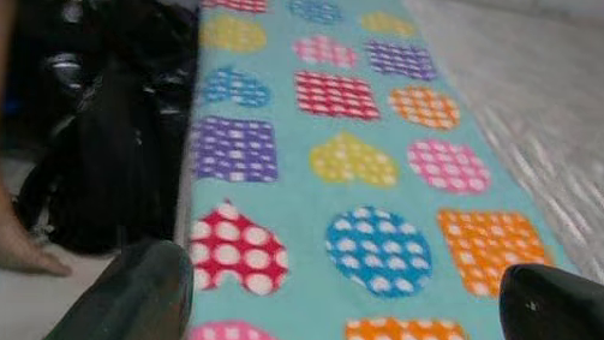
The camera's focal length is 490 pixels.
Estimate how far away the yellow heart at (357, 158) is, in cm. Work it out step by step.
Physical size ≈ 12.5 cm
Endpoints: (310, 154), (395, 162)
Size in the image = √((395 − 310)² + (162 − 154)²) = 85 px
Distance = focal length × physical size ÷ size in the image = 490 × 12.5 ÷ 85 = 72.1 cm
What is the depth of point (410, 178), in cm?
69.0
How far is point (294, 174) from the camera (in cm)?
64.3
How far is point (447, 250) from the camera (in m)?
0.597
